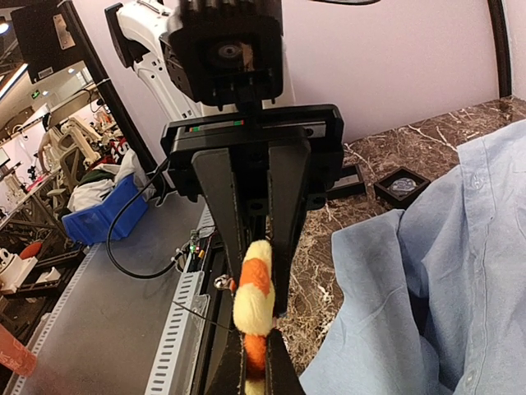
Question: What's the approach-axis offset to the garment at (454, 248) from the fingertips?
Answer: 9.8 cm

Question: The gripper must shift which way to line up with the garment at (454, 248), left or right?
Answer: right

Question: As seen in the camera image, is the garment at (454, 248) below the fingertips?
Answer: no

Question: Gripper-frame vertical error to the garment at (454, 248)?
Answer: down by 3.7 cm

